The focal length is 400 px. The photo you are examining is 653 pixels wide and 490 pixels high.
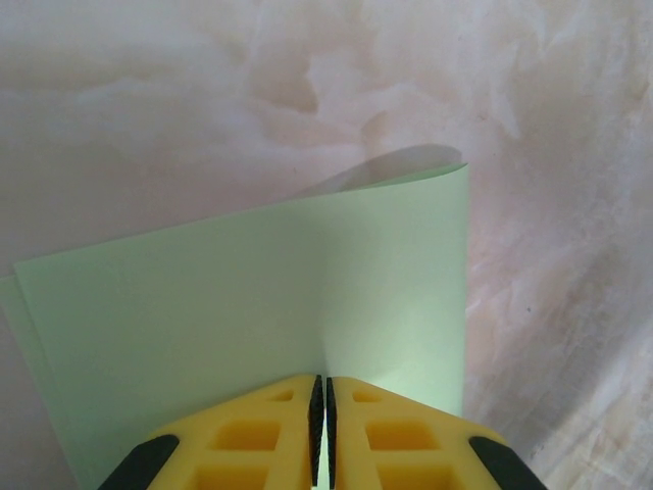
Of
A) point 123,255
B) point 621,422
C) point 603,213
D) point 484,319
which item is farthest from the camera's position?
point 621,422

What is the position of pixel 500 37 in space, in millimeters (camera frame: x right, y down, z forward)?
(46, -54, 101)

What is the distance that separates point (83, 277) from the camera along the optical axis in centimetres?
6.2

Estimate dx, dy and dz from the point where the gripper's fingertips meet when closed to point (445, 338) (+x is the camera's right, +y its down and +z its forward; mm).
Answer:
(36, -8, 23)

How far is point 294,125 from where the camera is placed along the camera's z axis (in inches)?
2.96

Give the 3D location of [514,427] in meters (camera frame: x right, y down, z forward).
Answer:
(0.078, 0.071, 0.158)

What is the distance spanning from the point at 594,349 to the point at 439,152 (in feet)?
0.494

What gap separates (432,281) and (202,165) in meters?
0.067

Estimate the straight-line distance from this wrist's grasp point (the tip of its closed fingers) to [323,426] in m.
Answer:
0.008

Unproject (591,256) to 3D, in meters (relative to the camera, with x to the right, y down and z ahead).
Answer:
(0.110, 0.003, 0.161)

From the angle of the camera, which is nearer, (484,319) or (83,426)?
(83,426)

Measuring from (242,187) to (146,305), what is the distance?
0.026 metres

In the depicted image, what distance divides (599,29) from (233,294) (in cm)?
14.0

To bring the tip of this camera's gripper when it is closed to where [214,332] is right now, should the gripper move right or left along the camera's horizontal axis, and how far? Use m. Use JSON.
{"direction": "left", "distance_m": 0.021}

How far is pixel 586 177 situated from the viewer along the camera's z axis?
0.470 feet

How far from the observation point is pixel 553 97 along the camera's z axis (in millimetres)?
120

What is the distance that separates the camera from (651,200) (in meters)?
0.183

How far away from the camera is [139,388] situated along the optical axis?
0.071 metres

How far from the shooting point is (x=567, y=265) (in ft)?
0.497

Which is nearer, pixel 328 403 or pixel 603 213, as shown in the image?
pixel 328 403

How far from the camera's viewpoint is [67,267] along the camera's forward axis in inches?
2.37

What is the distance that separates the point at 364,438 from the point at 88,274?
51 mm

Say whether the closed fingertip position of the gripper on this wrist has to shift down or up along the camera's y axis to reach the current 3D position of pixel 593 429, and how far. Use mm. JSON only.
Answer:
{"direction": "down", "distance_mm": 63}

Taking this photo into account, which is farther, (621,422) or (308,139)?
(621,422)

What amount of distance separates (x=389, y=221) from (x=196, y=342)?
5.0 centimetres

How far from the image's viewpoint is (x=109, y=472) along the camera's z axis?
0.233 feet

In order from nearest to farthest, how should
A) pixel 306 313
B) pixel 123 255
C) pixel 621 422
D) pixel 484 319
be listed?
pixel 123 255 < pixel 306 313 < pixel 484 319 < pixel 621 422
